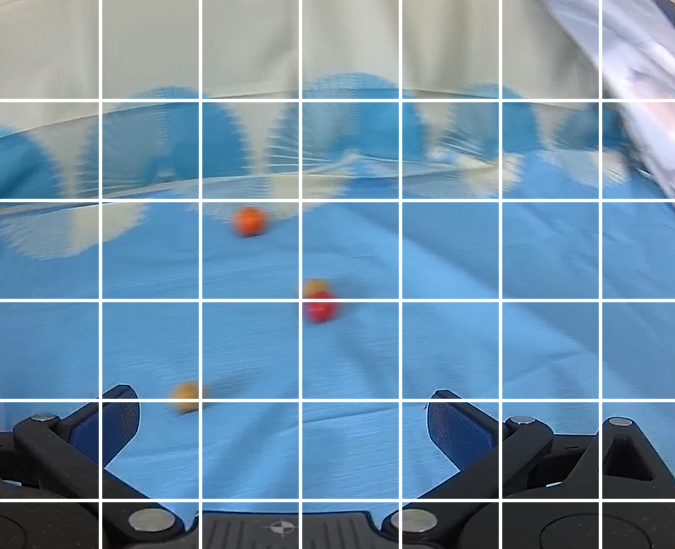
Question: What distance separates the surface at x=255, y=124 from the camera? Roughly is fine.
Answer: Approximately 64 cm

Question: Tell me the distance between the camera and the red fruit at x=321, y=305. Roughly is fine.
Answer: Approximately 42 cm

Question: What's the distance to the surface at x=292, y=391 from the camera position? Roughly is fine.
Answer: Approximately 35 cm

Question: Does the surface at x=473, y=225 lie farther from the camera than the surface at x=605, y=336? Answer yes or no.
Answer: Yes

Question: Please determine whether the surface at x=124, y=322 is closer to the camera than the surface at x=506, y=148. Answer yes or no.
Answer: Yes

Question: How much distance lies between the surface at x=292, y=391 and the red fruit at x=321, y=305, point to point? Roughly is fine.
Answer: Approximately 10 cm

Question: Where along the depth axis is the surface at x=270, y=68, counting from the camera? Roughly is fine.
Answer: Approximately 61 cm

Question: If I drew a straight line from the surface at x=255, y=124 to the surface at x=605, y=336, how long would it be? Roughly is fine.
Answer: Approximately 55 cm

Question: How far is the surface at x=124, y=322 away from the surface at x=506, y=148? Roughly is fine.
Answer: Approximately 70 cm

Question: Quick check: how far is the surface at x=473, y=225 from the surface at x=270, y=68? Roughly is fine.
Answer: Approximately 37 cm

